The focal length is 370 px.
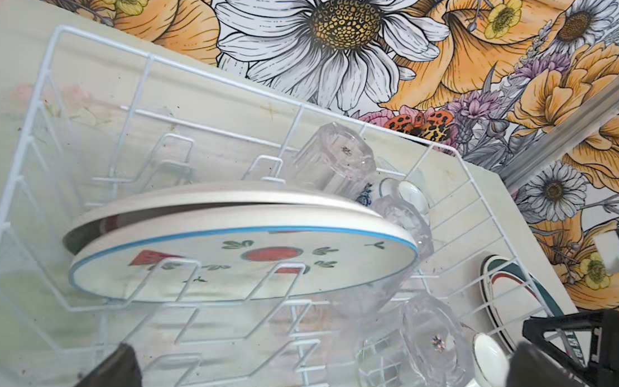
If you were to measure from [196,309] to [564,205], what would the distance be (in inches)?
30.95

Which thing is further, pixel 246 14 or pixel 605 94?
pixel 605 94

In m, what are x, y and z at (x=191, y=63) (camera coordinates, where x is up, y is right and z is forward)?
(0.163, -0.156, 0.494)

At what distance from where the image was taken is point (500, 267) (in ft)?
1.737

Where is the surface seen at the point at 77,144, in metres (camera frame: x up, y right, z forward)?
(0.043, -0.209, 0.349)

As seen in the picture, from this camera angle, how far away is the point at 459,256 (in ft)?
1.861

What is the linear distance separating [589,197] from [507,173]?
168 millimetres

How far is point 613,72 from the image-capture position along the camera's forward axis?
678 mm

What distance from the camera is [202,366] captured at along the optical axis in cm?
30.3

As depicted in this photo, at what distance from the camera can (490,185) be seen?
774mm

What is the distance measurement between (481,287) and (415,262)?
312mm

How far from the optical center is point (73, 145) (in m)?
0.347

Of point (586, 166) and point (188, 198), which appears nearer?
point (188, 198)

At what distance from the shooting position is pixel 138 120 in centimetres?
39.8

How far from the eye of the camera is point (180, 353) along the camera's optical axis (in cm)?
30.0

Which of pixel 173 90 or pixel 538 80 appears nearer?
pixel 173 90

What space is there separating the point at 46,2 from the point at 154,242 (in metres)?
0.405
